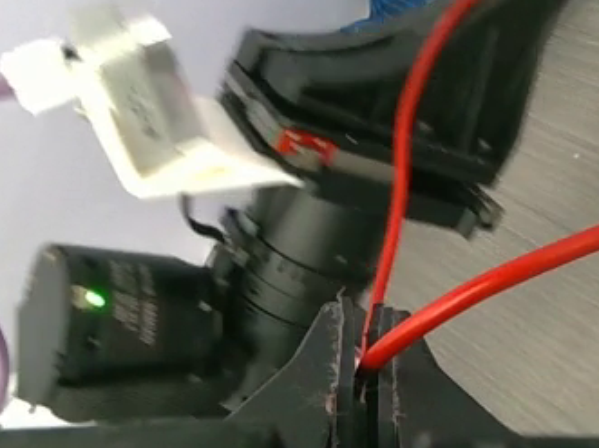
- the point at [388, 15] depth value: 66 cm
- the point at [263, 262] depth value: 27 cm
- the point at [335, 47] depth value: 25 cm
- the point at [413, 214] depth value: 25 cm
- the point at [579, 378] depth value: 52 cm
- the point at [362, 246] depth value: 26 cm
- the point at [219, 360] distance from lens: 27 cm
